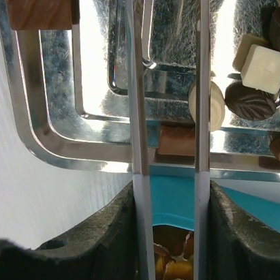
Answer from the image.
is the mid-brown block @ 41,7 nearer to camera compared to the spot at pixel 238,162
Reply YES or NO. YES
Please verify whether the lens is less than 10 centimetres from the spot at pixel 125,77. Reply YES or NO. NO
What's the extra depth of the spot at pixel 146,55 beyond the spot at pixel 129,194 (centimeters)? 8.2 centimetres
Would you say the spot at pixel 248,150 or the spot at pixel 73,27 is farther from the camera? the spot at pixel 248,150
